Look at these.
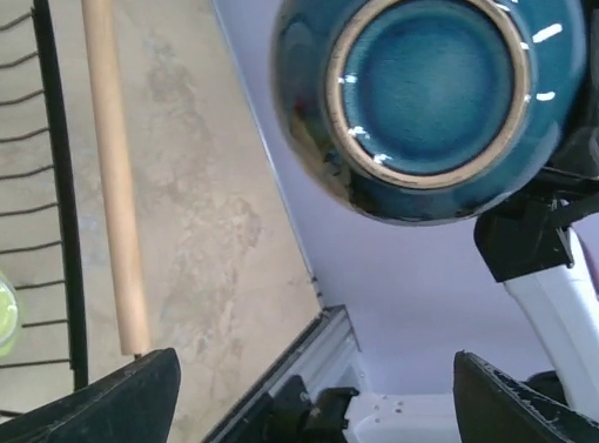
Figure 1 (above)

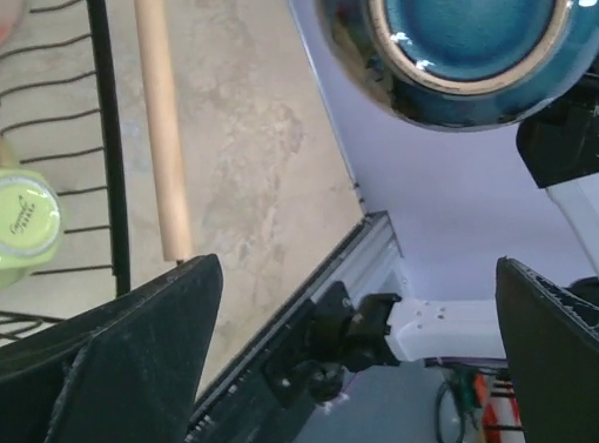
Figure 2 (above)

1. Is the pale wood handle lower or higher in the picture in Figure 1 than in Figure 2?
lower
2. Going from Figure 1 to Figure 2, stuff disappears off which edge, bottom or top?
top
